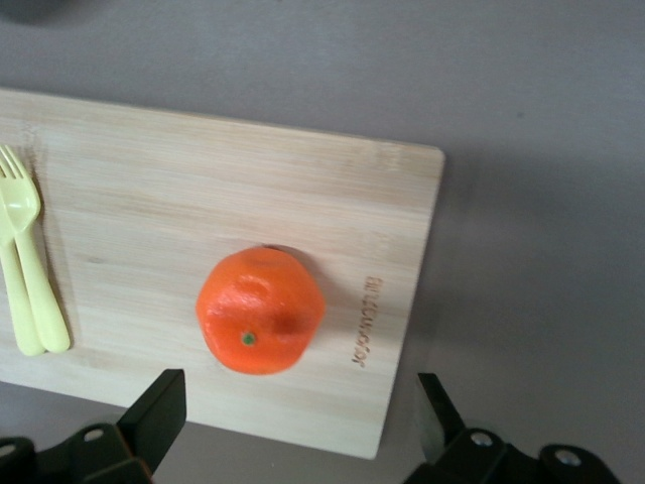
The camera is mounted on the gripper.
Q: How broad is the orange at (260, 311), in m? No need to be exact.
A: 0.07 m
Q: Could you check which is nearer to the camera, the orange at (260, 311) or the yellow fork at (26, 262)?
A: The orange
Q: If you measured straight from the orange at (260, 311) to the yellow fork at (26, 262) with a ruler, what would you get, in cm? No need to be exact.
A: 19 cm
